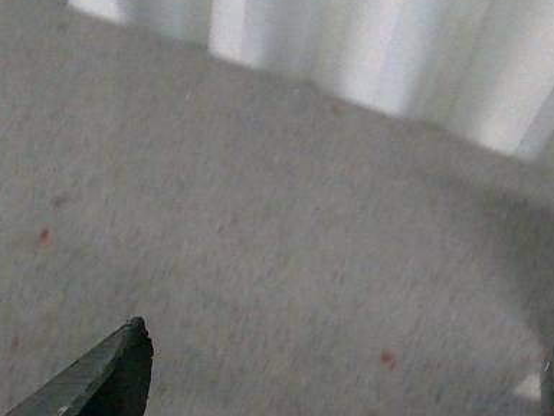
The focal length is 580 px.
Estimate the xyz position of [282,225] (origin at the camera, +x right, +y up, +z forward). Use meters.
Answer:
(0.005, -0.013, 0.444)

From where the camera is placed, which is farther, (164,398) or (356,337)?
(356,337)

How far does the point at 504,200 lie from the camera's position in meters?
0.519

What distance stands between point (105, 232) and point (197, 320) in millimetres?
95

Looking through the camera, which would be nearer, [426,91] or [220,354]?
[220,354]

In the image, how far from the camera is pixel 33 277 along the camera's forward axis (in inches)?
14.59

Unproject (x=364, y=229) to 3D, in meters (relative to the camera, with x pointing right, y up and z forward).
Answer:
(0.071, -0.017, 0.457)

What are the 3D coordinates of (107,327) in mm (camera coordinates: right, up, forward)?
(-101, -72, 353)

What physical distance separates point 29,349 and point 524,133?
0.461 m

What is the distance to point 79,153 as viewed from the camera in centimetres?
46.2

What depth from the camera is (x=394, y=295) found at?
1.351 feet

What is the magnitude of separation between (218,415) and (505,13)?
42.3 centimetres

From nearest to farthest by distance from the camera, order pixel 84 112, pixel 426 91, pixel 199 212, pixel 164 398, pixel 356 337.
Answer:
1. pixel 164 398
2. pixel 356 337
3. pixel 199 212
4. pixel 84 112
5. pixel 426 91

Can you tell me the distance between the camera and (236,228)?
43.3 cm

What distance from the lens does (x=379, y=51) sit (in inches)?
21.14

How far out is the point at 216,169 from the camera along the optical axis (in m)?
0.477

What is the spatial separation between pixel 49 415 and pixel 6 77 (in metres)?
0.505

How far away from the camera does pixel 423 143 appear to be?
0.565m

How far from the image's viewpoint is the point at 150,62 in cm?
57.8

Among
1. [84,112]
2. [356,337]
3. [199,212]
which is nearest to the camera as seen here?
[356,337]

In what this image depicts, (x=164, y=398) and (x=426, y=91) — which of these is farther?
(x=426, y=91)

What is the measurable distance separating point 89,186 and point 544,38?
40.1cm

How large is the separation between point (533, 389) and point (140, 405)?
0.351 metres
